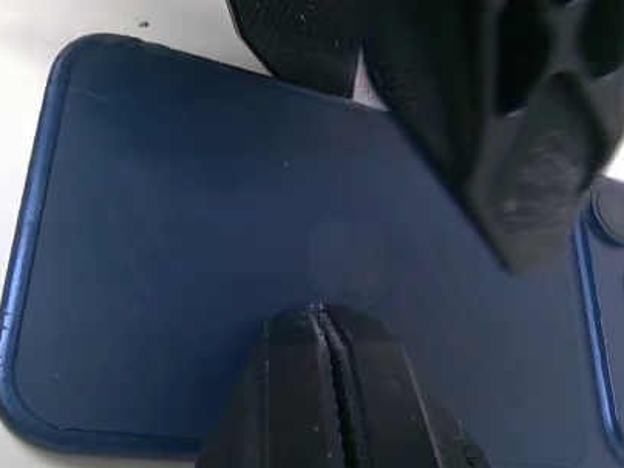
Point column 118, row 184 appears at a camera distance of 0.10 m.
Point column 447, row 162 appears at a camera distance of 0.07 m.
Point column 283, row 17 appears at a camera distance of 0.11 m.
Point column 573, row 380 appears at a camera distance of 0.12 m.
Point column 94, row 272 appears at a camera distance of 0.09 m.
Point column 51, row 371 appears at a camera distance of 0.08 m.
